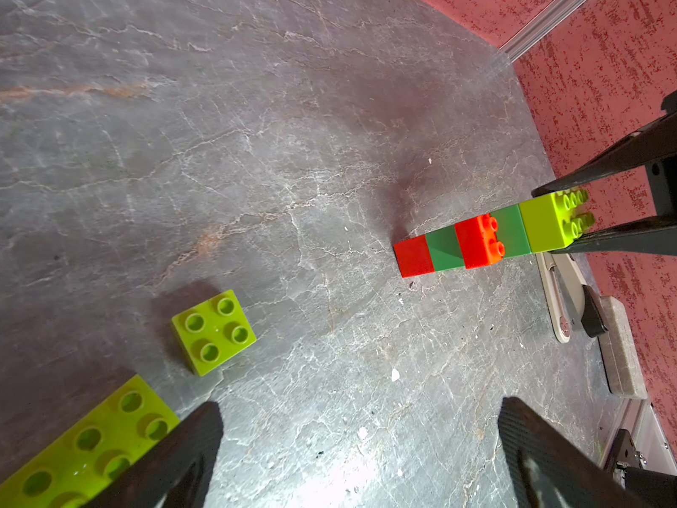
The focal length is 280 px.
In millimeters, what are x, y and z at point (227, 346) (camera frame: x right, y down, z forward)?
(-58, 46, 158)

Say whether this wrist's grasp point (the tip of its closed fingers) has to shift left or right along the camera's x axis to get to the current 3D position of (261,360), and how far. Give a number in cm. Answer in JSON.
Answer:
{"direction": "left", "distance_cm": 5.5}

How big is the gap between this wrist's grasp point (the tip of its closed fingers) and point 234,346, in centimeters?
9.0

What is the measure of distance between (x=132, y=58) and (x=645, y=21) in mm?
825

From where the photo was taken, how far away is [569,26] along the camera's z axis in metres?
0.580

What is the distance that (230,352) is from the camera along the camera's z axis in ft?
0.518

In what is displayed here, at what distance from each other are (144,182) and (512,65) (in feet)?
2.625

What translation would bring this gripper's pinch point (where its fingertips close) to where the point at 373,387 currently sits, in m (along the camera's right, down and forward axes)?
(0.020, 0.046, 0.124)

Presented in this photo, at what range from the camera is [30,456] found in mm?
129

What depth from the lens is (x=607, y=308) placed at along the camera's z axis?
48.4 centimetres

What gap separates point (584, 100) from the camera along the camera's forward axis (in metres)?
0.575

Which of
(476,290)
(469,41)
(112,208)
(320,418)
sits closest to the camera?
(112,208)

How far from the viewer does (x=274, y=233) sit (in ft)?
0.695

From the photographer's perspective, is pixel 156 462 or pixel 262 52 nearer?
pixel 156 462

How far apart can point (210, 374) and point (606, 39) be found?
86.3cm

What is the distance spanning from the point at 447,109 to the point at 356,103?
0.610ft

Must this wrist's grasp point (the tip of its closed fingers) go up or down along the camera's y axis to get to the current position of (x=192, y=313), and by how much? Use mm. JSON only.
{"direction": "up", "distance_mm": 22}

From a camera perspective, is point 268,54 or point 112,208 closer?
point 112,208

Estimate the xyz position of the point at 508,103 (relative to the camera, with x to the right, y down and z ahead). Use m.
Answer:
(0.352, -0.290, 0.559)

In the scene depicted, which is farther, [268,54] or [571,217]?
[268,54]

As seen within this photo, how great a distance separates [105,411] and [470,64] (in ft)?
2.092

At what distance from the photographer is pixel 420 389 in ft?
0.799

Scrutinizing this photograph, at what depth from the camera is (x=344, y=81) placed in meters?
0.300

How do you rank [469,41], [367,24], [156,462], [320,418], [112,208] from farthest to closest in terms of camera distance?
[469,41] → [367,24] → [320,418] → [112,208] → [156,462]

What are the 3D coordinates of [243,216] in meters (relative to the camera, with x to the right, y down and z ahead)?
(-0.065, -0.024, 0.203)

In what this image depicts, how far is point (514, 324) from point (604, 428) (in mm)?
252

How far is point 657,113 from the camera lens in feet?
1.616
